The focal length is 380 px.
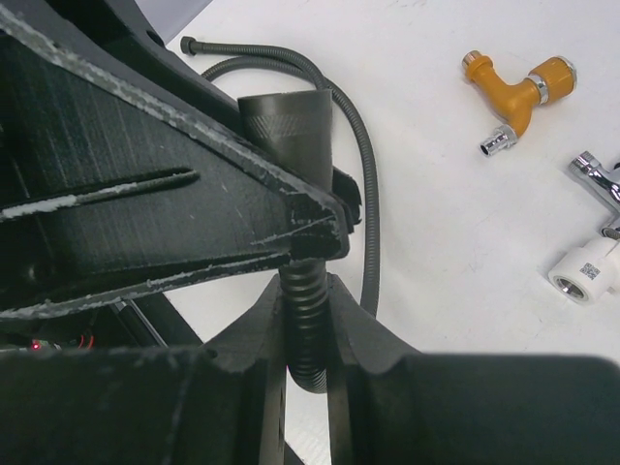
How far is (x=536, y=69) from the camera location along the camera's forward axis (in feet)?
1.189

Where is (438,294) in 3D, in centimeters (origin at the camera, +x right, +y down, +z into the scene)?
(11.6, 5.2, 34.3)

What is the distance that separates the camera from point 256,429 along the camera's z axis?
0.060 meters

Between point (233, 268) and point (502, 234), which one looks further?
point (502, 234)

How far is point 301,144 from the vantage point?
8.7 cm

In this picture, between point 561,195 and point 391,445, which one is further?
point 561,195

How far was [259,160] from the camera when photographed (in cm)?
7.7

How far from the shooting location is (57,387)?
0.032 meters

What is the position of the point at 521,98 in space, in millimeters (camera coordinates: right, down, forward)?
(202, -134, 360)

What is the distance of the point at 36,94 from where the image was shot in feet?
0.247

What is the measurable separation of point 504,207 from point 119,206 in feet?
1.156

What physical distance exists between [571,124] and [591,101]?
1.27 inches

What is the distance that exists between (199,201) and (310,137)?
29 millimetres

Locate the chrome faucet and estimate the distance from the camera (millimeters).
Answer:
[593, 174], 327 millimeters

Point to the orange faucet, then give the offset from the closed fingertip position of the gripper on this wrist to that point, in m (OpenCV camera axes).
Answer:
(518, 89), offset (0.203, -0.161, 0.214)

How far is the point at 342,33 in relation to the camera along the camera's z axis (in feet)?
1.552

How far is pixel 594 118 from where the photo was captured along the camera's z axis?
0.361m

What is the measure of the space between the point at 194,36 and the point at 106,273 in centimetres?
55.4

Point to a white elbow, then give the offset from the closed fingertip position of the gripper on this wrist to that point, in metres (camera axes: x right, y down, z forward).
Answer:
(583, 276), offset (0.211, 0.013, 0.138)

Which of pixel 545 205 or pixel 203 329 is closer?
pixel 545 205
